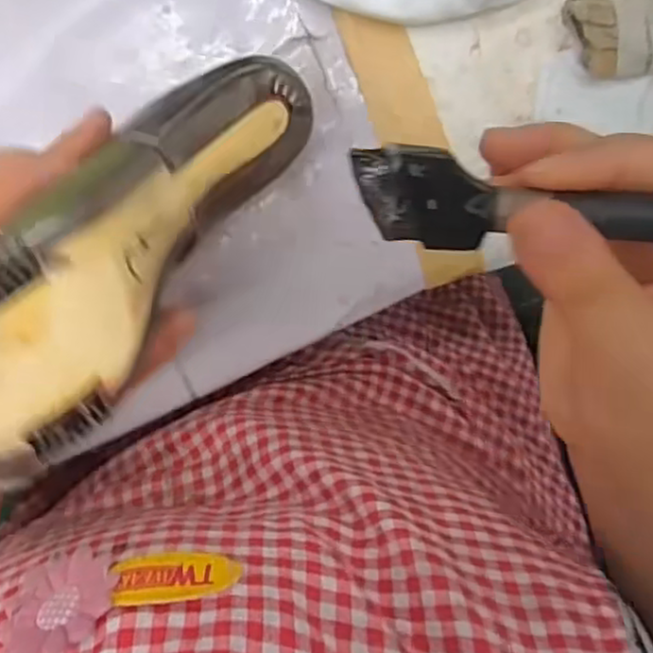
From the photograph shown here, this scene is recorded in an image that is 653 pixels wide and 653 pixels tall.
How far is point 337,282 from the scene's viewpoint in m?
0.386

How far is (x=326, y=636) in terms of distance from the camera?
22.1 cm

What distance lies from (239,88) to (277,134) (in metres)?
0.029

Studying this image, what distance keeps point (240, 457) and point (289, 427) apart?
2.5 cm

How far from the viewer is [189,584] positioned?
22.5 centimetres

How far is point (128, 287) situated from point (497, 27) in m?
0.244

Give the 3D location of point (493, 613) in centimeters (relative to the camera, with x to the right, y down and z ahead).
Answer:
(5.2, 9.1, 24.1)

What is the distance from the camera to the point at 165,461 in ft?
1.105

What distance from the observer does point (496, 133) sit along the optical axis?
0.230m

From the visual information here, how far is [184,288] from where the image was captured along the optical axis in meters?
0.375

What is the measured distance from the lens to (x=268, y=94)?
0.956 feet

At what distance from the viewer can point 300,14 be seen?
0.341 m

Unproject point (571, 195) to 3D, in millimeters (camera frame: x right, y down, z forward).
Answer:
(69, -39, 205)

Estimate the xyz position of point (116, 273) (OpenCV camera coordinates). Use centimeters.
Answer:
(-7.3, -2.0, 23.5)

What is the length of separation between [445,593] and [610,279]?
114mm

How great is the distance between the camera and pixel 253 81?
0.283 meters
